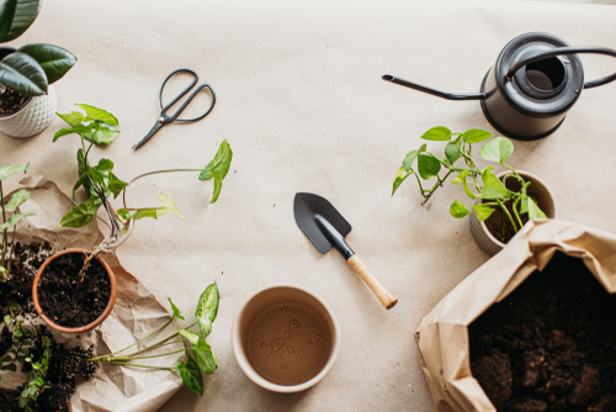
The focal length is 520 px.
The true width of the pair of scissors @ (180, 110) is 8 cm.
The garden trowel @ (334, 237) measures 7 cm across.
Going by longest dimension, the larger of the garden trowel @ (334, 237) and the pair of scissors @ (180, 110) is the garden trowel.
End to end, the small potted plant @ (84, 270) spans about 32 cm.
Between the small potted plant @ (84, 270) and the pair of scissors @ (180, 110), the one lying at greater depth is the pair of scissors.
